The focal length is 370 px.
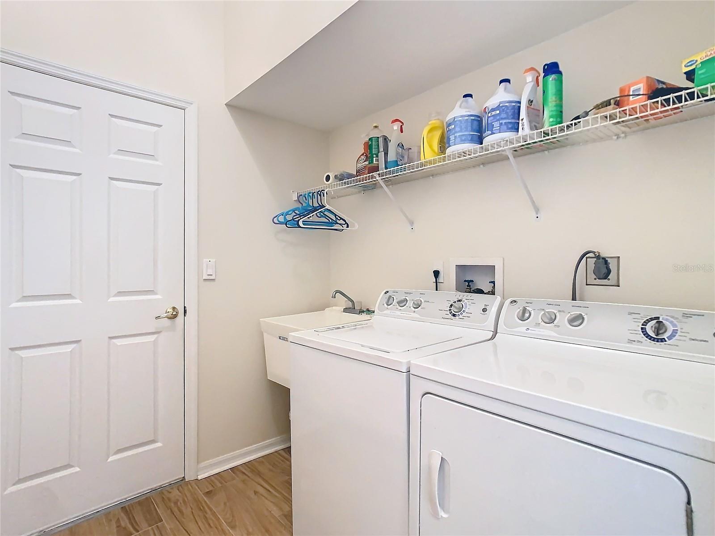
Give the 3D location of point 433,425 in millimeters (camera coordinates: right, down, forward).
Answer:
(208, 430, 1021)

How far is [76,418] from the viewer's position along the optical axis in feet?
5.57

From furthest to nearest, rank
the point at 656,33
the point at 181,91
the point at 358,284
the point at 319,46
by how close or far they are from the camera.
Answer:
the point at 358,284 > the point at 181,91 > the point at 319,46 > the point at 656,33

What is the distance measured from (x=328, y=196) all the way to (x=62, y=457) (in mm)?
1912

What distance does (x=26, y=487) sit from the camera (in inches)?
62.3

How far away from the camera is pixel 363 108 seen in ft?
7.30

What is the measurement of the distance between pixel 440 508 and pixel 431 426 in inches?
8.5

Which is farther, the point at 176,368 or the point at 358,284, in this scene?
the point at 358,284

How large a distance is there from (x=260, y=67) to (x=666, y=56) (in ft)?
5.31

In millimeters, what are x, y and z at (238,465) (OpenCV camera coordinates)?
(-693, 1149, 2172)

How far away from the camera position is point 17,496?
1563mm

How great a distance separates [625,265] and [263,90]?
1827 millimetres

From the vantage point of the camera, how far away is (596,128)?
1249mm

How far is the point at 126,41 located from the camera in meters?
1.80

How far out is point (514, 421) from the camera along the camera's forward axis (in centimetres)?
86

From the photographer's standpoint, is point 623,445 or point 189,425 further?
point 189,425

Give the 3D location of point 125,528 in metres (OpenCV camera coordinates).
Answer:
(-1.04, 1.16, 1.67)

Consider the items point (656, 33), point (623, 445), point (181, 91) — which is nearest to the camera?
point (623, 445)

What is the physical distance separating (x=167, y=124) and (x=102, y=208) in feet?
1.78

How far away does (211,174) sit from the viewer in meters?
2.08

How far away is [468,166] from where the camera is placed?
177 cm

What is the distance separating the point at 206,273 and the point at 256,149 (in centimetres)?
81
